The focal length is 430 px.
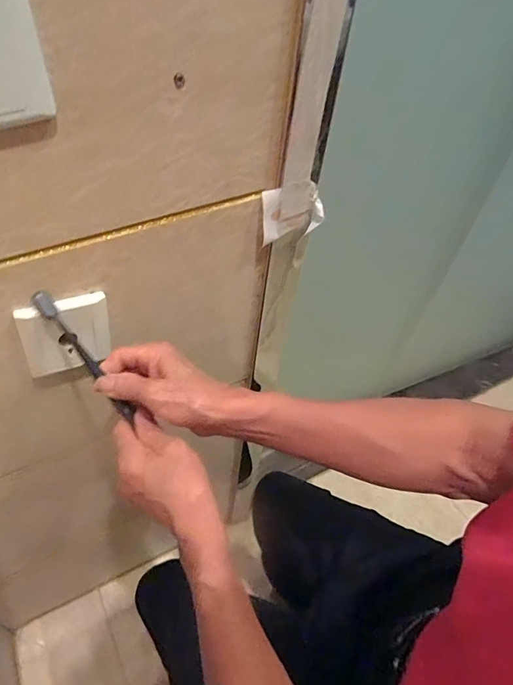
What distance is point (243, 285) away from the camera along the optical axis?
48.4 cm

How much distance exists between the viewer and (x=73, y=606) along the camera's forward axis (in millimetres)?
804

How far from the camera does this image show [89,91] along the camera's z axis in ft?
0.91

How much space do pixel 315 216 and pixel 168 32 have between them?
0.21m

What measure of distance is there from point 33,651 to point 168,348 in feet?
2.57

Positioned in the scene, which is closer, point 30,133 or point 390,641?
point 30,133

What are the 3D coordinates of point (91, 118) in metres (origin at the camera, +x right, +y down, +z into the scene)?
(-0.116, -0.154, 0.288)

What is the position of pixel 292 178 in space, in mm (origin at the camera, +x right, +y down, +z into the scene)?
(29, -149, 411)

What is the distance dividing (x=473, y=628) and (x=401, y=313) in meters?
1.09

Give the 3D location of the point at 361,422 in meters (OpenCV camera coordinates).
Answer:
(0.082, 0.068, 0.367)

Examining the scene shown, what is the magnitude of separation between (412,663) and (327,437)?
6.36 inches

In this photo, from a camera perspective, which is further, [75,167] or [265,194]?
[265,194]

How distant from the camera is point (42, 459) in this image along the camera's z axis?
48.0 centimetres

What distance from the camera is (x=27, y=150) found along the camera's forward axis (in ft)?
0.90

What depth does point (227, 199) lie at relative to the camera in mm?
394

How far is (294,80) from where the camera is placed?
1.168 ft

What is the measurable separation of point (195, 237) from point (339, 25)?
0.625 feet

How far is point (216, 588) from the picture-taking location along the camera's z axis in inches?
11.22

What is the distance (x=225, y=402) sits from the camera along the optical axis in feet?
1.15

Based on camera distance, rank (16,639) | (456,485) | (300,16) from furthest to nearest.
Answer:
(16,639) → (456,485) → (300,16)

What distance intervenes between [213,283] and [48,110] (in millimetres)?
230

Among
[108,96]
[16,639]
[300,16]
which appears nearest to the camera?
[108,96]

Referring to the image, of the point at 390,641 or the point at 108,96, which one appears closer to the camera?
the point at 108,96
